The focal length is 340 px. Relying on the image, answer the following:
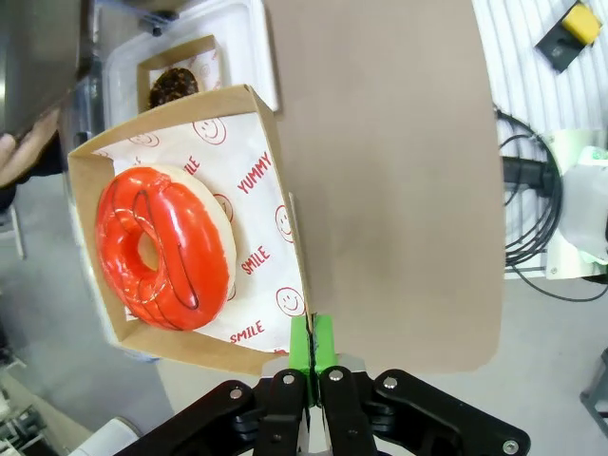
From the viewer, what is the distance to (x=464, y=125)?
34.8 cm

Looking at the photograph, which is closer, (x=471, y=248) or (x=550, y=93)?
(x=471, y=248)

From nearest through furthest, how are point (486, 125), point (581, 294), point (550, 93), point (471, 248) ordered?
point (486, 125) < point (471, 248) < point (550, 93) < point (581, 294)

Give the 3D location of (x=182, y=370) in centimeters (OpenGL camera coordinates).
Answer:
(-71.4, -82.1, -184.7)

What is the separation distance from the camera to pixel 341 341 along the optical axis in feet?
1.502

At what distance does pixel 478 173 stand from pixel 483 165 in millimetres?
11

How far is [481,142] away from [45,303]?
3.213 meters

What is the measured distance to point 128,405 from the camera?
222.2 cm

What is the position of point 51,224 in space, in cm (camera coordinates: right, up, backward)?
(-183.8, 5.8, -204.6)

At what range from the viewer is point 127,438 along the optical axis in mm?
2218

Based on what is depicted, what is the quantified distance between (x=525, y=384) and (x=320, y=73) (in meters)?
1.461

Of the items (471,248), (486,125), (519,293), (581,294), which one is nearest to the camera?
(486,125)

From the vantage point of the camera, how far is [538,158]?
1.418 ft

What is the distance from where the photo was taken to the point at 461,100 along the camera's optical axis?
0.342 metres

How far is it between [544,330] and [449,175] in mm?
1156

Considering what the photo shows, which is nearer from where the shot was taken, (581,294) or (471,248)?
(471,248)

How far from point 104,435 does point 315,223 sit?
2.909 m

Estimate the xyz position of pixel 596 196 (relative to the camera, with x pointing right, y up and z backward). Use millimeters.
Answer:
(372, 46, -321)

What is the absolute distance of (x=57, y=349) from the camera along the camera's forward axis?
2.448m

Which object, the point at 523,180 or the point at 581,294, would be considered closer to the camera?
the point at 523,180

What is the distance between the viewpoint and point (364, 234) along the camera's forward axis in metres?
0.414

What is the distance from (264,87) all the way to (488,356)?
449mm

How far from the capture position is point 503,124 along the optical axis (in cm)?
44.1
